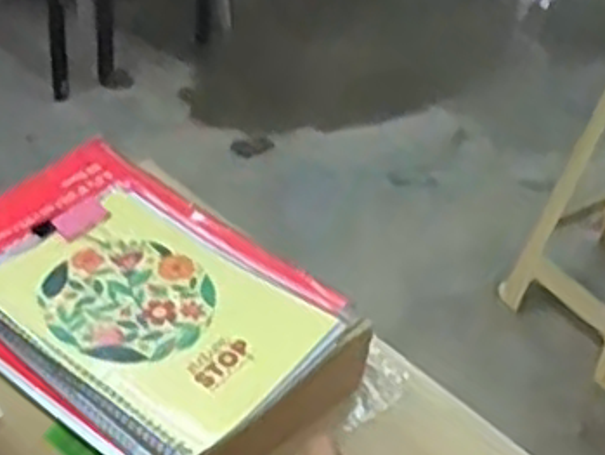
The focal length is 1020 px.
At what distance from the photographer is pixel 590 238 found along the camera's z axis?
2.750 metres

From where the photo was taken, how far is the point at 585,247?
2.750 meters

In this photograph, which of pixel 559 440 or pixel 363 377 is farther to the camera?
pixel 559 440

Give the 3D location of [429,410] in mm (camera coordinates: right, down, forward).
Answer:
(100, 144, 801)

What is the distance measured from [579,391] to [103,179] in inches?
67.94

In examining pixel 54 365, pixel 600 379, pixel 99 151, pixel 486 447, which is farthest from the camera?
pixel 600 379

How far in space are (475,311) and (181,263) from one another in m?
1.830

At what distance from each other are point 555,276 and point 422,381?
1.649 meters

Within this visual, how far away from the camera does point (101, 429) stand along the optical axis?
0.649 meters

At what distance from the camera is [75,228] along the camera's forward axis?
773mm

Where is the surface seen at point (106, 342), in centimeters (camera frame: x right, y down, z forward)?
(-13.1, 7.7, 68.2)

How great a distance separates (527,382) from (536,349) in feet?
0.262

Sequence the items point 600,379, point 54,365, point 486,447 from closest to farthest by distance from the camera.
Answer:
1. point 54,365
2. point 486,447
3. point 600,379

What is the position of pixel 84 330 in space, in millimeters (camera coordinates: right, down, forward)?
(-148, 70, 690)

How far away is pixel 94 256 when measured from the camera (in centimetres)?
74.7

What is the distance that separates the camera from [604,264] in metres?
2.723

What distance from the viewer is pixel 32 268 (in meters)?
0.735

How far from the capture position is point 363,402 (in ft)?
2.649

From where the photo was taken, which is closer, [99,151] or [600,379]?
[99,151]

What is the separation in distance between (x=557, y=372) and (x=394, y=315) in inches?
16.07

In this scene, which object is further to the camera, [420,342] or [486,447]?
[420,342]

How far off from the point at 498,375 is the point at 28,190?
5.764 ft

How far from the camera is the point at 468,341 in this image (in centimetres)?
245.9
